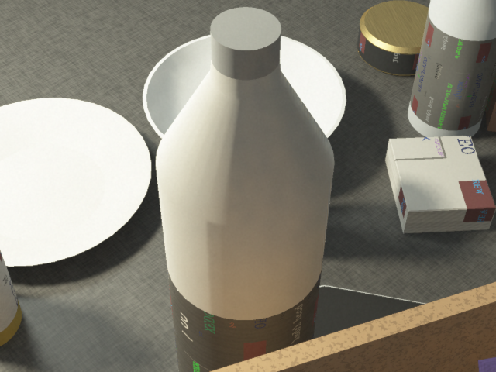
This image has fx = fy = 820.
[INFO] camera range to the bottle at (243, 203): 37.1 centimeters.
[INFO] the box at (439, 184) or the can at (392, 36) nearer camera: The box.
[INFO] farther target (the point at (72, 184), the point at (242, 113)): The point at (72, 184).
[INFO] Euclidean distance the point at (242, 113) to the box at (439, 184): 35.2 centimeters.
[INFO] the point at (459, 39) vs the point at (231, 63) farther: The point at (459, 39).
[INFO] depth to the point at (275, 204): 37.4 centimeters.
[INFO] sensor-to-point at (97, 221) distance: 66.7 centimeters.
